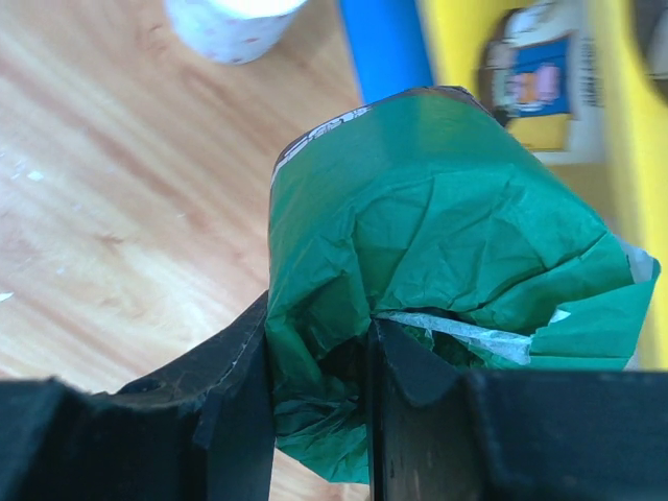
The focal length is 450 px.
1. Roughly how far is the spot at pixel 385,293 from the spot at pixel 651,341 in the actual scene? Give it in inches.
Roughly 8.6 inches in a straight line.
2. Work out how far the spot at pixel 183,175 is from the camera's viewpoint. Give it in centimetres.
I'd say 40.3 centimetres.
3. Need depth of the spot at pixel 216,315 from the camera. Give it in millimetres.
Around 426 millimetres.
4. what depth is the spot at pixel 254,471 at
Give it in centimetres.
I'd estimate 9.1 centimetres.
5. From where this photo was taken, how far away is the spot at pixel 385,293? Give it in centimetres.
10.9 centimetres.
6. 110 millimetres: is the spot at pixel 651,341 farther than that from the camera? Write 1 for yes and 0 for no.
1
